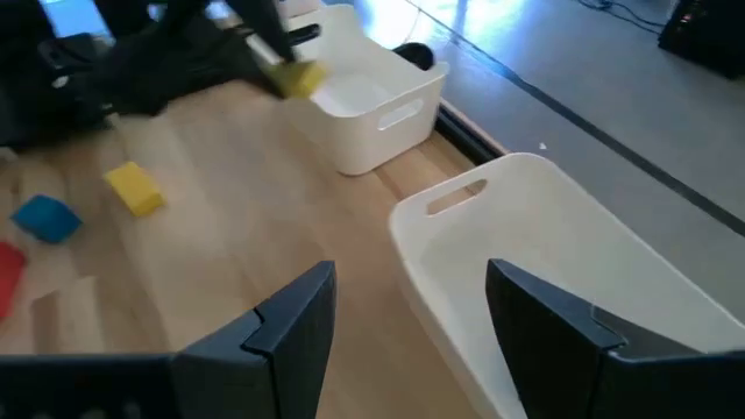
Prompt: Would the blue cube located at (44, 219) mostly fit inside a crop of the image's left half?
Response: yes

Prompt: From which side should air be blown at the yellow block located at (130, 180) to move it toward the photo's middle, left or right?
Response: left

